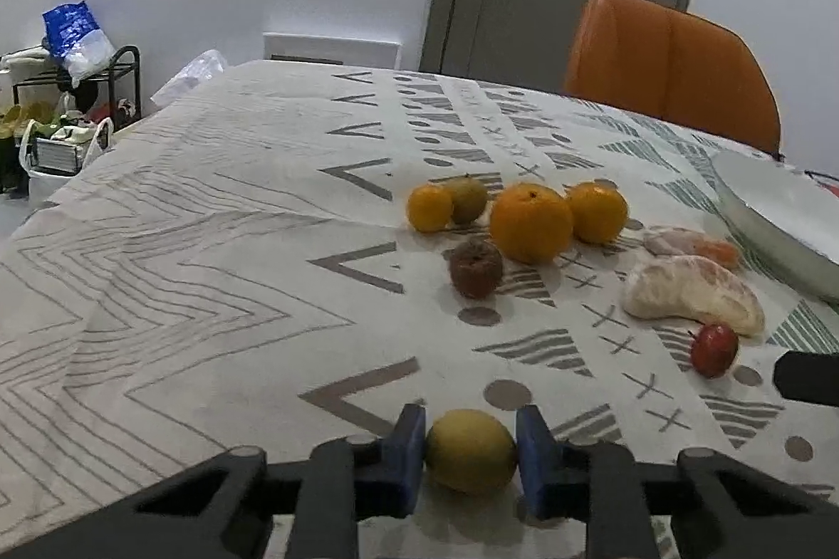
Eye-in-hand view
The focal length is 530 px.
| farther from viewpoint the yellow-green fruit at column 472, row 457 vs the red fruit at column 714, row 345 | red fruit |
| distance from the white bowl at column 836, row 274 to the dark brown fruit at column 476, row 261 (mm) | 238 |
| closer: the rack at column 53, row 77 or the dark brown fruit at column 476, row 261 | dark brown fruit |
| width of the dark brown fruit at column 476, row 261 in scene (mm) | 25 |
